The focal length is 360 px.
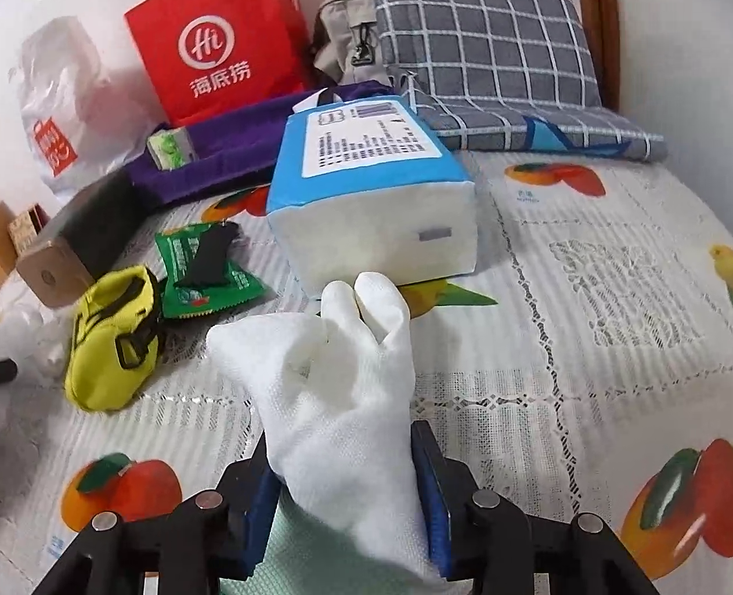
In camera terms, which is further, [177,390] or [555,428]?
[177,390]

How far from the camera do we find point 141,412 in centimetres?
14.4

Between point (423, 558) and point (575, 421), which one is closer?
point (423, 558)

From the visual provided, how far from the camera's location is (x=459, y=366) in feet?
0.455

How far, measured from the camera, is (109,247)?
10.06 inches

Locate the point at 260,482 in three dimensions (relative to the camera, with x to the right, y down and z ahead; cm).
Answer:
(-2.7, 4.6, 7.8)

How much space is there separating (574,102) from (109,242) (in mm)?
527

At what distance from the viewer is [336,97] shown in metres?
0.330

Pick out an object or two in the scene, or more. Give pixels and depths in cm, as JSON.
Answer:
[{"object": "white glove", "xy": [339, 399], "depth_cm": 10.0}]

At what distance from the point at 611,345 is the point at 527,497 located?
80 mm

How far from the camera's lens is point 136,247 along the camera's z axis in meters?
0.272

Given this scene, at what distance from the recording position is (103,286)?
189 millimetres

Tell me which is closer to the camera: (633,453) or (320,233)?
(633,453)

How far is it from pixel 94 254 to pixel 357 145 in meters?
0.231

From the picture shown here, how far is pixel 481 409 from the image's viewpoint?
124 millimetres

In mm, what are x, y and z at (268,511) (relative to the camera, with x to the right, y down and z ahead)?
(-24, 53, 76)

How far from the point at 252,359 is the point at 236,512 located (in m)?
0.049

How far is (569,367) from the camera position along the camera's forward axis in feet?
0.423
